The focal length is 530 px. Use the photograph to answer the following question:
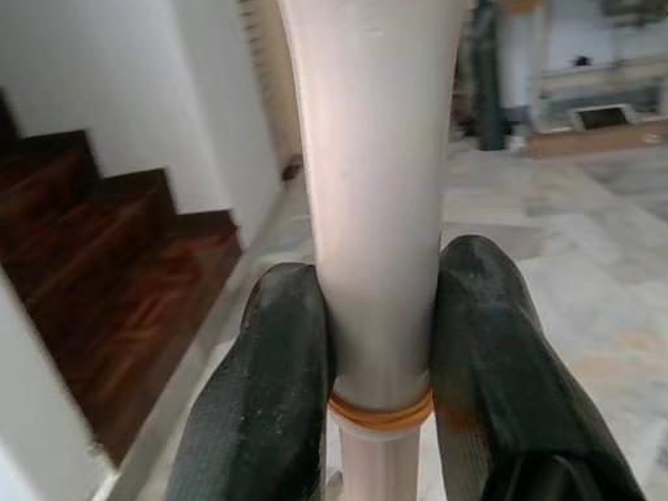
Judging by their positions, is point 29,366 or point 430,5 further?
point 29,366

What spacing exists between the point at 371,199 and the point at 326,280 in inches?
0.76

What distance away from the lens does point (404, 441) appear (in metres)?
0.110

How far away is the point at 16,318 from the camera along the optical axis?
83.3 centimetres

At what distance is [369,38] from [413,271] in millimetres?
34

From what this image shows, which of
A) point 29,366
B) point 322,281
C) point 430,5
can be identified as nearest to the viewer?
point 430,5

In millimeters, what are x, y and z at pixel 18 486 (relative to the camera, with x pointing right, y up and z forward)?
(-509, -381, 852)

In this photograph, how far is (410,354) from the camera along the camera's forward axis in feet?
0.299

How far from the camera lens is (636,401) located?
102.5 cm

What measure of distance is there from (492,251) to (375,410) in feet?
0.130

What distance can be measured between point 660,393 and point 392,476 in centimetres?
113.0

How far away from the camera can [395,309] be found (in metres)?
0.084

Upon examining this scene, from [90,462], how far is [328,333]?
103.3cm

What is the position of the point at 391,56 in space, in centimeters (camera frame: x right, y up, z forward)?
(0.7, 2.4, 6.5)

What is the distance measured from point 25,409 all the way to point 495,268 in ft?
3.073

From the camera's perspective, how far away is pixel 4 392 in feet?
2.644

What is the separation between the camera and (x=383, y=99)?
68mm

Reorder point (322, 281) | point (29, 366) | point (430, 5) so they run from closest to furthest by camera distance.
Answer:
1. point (430, 5)
2. point (322, 281)
3. point (29, 366)

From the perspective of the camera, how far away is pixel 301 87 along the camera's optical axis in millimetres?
77

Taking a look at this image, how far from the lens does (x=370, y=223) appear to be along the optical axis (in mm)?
76

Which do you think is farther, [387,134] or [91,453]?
[91,453]

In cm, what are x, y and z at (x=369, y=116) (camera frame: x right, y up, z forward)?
(0.5, 1.8, 6.9)

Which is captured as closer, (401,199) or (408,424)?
(401,199)
